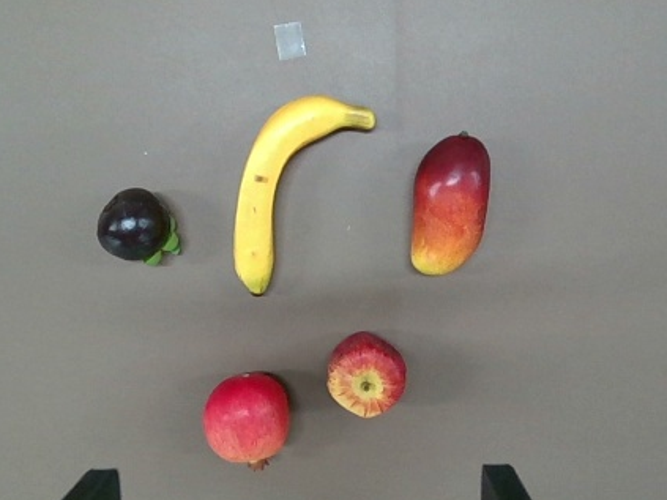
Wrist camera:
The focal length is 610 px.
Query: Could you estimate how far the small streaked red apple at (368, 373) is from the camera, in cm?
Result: Roughly 51.8 cm.
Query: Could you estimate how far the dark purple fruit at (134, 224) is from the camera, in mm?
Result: Roughly 512 mm.
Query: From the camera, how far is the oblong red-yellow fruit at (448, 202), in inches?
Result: Roughly 19.5 in.
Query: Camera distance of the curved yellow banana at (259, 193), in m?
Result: Roughly 0.521 m.
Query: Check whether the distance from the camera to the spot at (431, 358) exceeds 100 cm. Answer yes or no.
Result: No.
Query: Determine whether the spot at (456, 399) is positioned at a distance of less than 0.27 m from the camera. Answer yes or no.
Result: No.
